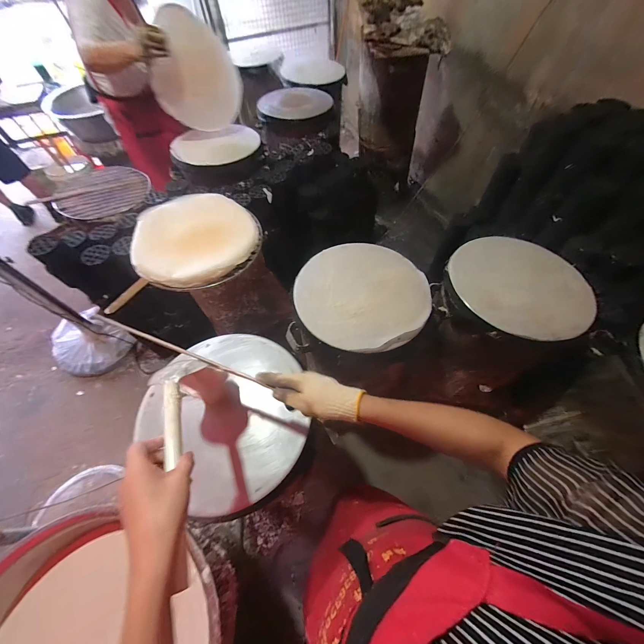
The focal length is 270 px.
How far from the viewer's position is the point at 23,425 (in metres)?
1.385

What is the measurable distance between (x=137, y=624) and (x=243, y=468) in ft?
1.038

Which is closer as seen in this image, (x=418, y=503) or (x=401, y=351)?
(x=401, y=351)

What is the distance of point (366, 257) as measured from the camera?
2.817 ft

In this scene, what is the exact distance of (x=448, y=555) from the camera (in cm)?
26.1

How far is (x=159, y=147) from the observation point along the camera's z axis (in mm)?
1540

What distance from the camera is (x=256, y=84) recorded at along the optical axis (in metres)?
1.982

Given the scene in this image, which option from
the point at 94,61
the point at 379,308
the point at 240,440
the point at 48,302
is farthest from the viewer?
the point at 48,302

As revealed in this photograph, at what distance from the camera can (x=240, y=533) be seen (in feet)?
3.831

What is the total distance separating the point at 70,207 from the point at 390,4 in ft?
6.663

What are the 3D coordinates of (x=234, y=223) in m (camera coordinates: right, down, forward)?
(-0.284, -0.321, 0.888)

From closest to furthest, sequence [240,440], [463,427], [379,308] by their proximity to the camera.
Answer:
[463,427], [240,440], [379,308]

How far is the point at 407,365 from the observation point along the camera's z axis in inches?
45.21

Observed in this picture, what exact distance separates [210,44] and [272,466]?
1600 millimetres

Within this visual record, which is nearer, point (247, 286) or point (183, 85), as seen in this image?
point (247, 286)

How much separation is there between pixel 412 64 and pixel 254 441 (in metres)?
2.154

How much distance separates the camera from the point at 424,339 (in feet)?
3.349

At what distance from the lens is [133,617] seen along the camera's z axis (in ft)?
0.775

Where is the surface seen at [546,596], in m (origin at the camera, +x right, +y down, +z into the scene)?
(0.162, 0.198, 0.197)

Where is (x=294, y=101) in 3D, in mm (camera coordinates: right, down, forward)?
(-142, -1155, 1430)

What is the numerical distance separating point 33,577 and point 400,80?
2627 millimetres

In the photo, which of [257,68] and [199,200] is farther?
[257,68]

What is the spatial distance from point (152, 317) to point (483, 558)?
1.504 m
